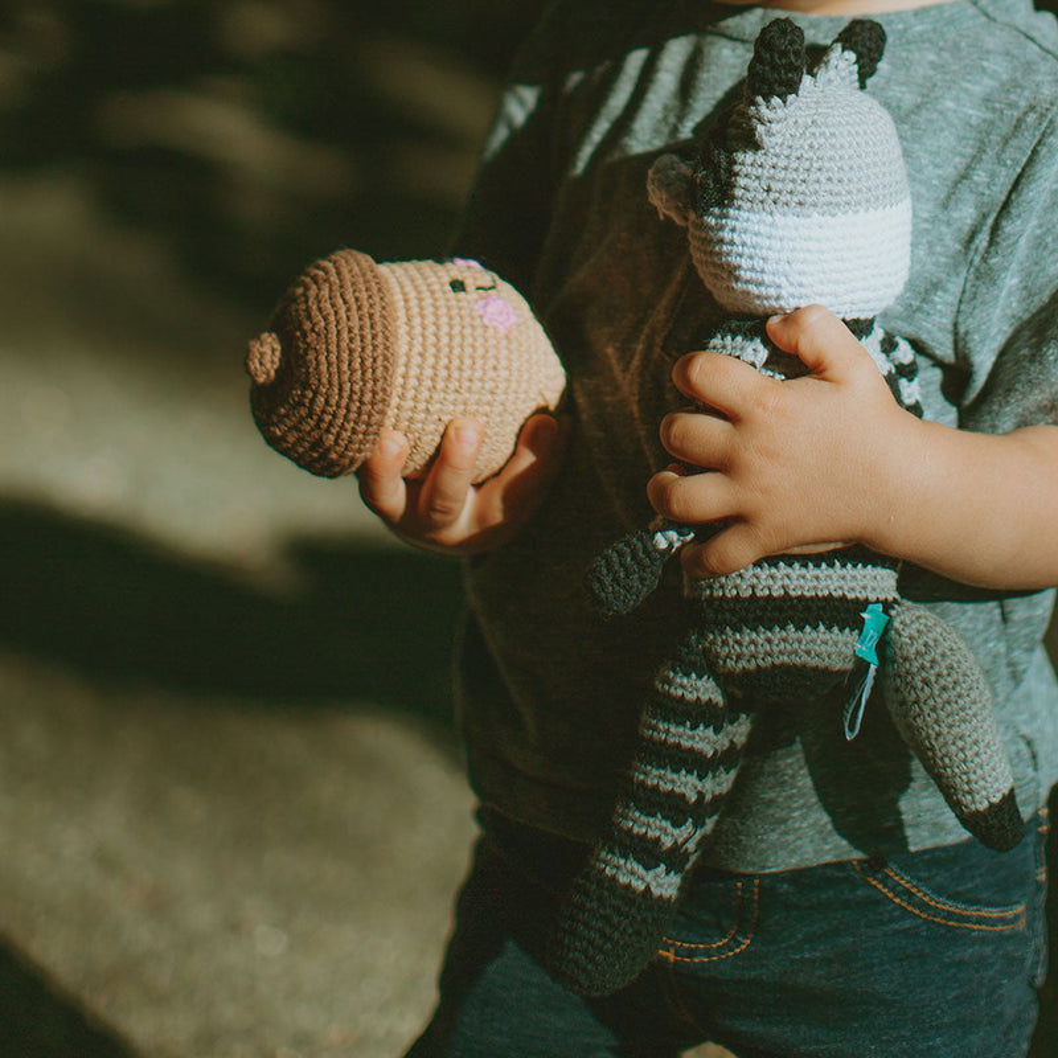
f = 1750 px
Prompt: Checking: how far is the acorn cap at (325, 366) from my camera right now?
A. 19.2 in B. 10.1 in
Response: A

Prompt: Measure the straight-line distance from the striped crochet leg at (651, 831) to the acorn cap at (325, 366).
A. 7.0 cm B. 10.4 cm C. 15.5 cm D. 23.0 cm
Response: C

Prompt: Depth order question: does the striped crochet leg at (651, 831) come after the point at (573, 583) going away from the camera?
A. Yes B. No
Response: B

